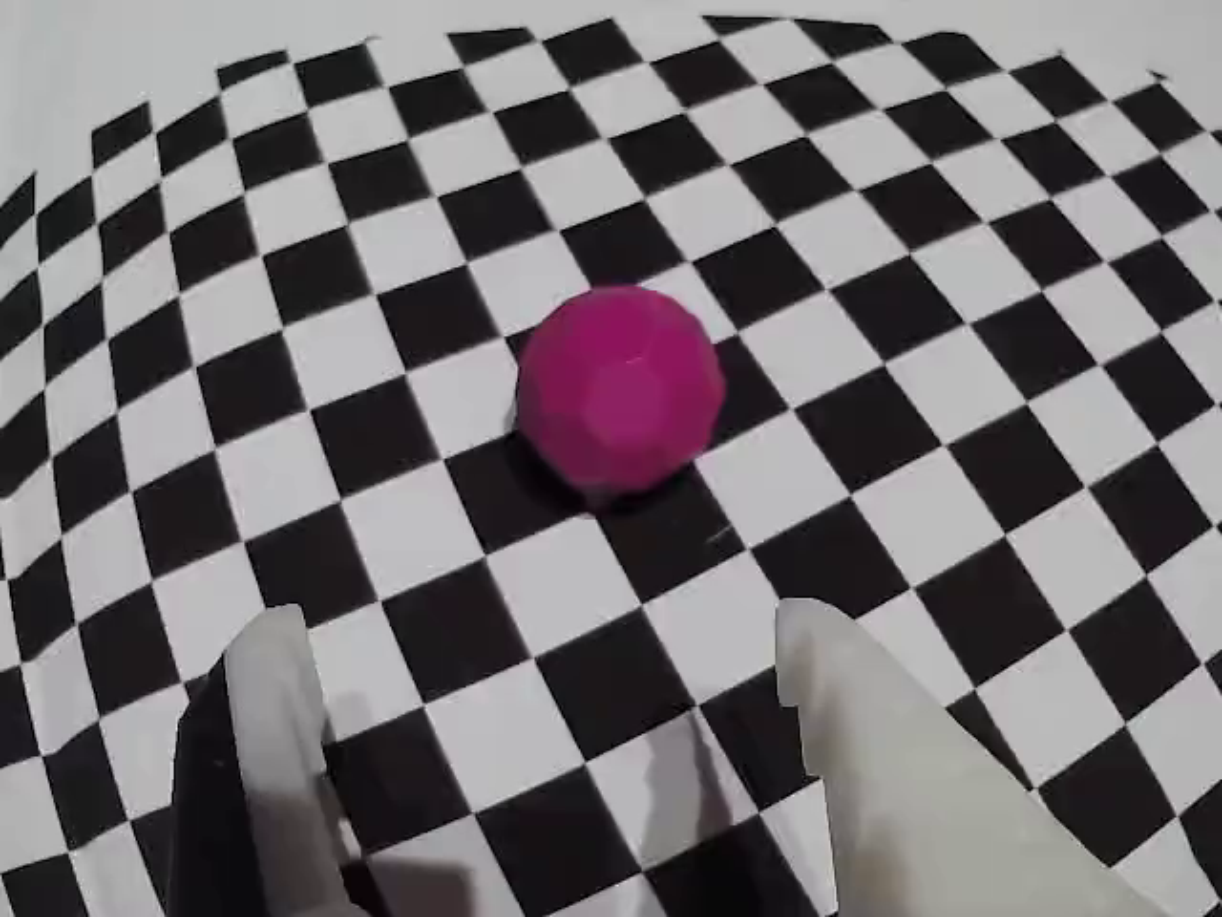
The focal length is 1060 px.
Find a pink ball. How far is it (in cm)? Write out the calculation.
Pixel: (619, 386)
Endpoints: (538, 456), (699, 321)
Apparent size = √((699 - 538)² + (456 - 321)²) = 210 px
Physical size ≈ 3.4 cm
Distance = focal length · physical size / apparent size = 1060 · 3.4 / 210 = 17.2 cm
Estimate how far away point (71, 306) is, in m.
0.200
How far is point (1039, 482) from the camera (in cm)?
17.9
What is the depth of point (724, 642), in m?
0.167
